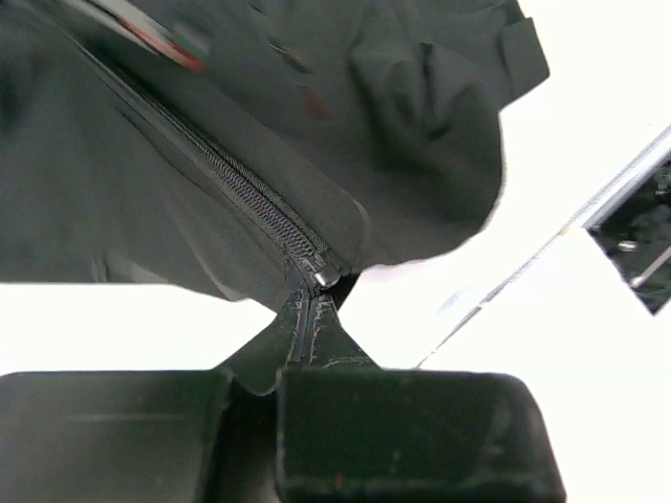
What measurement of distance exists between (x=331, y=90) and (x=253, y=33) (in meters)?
0.087

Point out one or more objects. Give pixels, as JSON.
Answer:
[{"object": "closed zipper", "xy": [241, 193]}]

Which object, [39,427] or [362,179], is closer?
[39,427]

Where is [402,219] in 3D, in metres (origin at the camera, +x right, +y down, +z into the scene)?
(0.067, -0.033, 0.373)

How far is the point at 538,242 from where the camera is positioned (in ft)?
1.348

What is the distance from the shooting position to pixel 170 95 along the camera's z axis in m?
0.305

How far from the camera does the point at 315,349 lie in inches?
3.61

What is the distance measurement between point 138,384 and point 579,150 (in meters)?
0.484

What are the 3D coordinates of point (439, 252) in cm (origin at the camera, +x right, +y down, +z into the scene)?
(10.5, -0.3, 38.5)

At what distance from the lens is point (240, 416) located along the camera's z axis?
0.152 ft

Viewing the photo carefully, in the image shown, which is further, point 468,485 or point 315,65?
point 315,65

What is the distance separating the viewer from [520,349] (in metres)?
0.408

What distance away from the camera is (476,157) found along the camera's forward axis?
36.1 centimetres

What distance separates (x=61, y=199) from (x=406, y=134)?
0.303 meters

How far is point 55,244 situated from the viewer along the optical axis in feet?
1.166

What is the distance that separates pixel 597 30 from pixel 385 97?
25.5cm

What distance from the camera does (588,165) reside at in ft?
1.365

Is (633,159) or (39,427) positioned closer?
(39,427)
